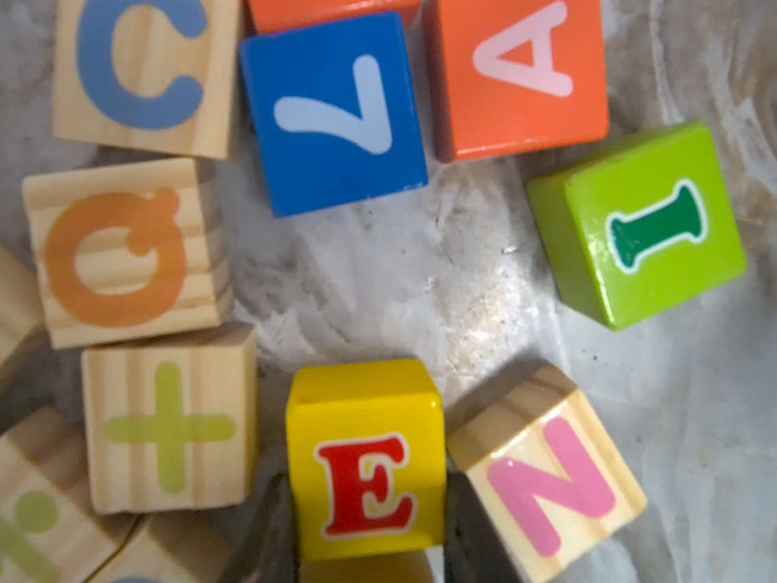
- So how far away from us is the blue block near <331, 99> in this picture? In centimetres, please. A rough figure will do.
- About 8 centimetres.
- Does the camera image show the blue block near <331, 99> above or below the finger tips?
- The blue block near <331, 99> appears above the finger tips in the camera image.
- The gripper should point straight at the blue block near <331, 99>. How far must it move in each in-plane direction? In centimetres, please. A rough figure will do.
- Left: 1 centimetre, then up: 7 centimetres.
